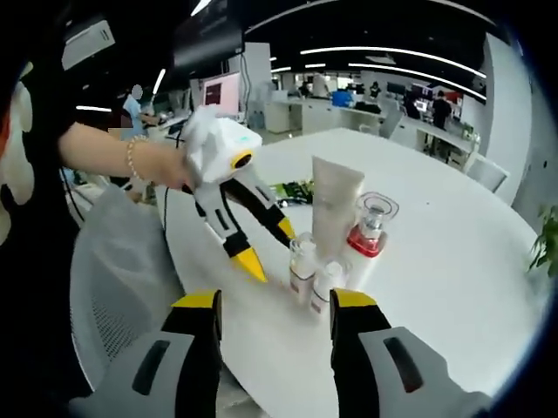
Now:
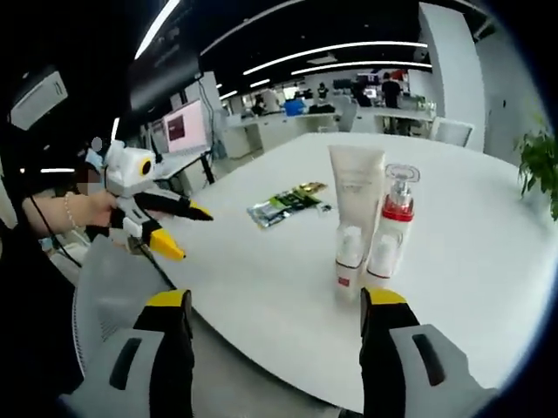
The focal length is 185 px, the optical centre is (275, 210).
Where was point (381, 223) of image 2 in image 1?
[342, 248]
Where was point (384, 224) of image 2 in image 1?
[343, 250]
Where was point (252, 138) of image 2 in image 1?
[294, 118]
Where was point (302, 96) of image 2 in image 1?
[354, 89]
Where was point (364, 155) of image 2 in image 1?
[345, 175]
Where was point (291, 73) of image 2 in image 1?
[348, 64]
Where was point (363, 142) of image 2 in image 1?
[393, 153]
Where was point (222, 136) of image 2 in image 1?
[264, 108]
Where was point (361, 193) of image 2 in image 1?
[332, 212]
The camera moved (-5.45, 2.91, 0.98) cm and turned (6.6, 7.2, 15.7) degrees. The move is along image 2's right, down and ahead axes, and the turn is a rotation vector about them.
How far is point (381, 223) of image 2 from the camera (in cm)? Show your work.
Match in image 1: (342, 248)
Lens distortion: too large to triangulate
Depth by eye ≈ 17.8 cm
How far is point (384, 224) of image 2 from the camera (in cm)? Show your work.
Match in image 1: (343, 250)
Lens distortion: too large to triangulate
Depth by eye ≈ 17.5 cm
